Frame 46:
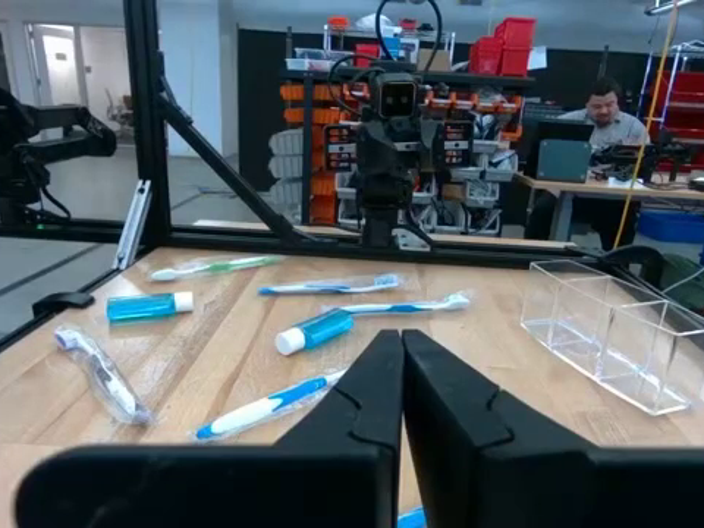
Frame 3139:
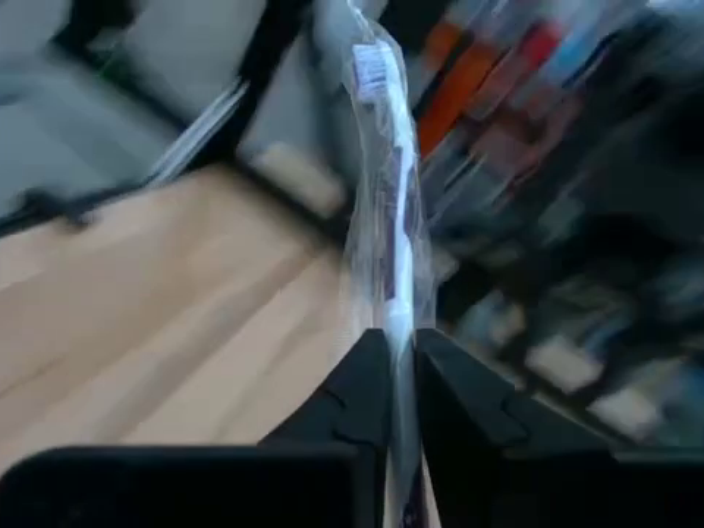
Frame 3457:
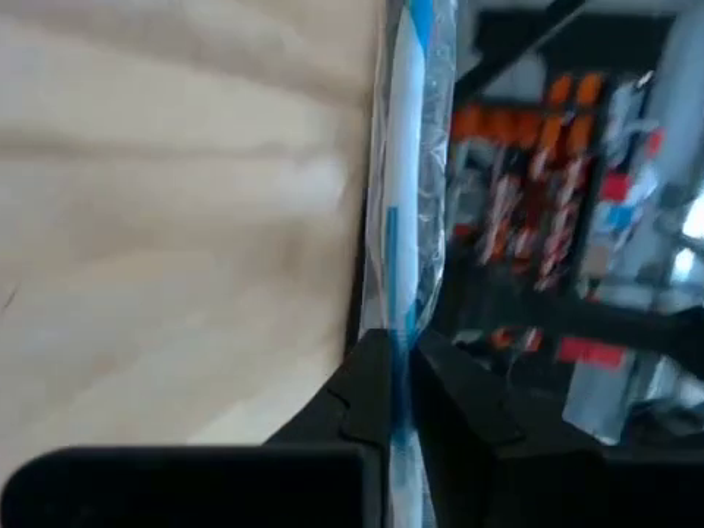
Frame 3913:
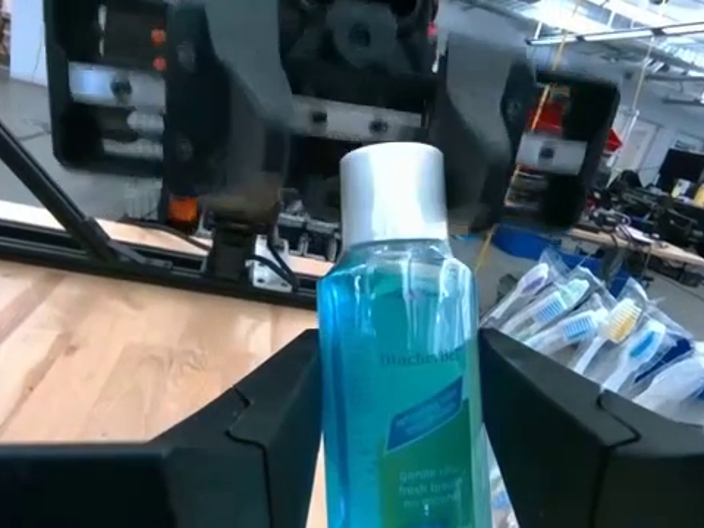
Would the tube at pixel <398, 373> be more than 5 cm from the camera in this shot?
yes
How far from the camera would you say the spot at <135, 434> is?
about 35.3 cm
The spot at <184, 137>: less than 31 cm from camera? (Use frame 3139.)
no
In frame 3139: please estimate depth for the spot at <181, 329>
about 38.7 cm
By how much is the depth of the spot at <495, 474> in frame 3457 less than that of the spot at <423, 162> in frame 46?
51.4 cm
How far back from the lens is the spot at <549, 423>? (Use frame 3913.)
about 7.1 cm
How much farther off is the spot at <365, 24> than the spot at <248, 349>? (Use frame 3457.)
about 7.5 cm
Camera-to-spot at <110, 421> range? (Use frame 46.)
about 36.1 cm
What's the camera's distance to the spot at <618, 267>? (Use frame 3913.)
about 283.8 cm
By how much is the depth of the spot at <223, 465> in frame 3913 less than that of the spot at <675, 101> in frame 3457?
392.1 cm
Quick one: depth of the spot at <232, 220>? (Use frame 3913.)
about 58.4 cm
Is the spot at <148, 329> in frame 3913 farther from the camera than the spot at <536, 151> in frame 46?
no
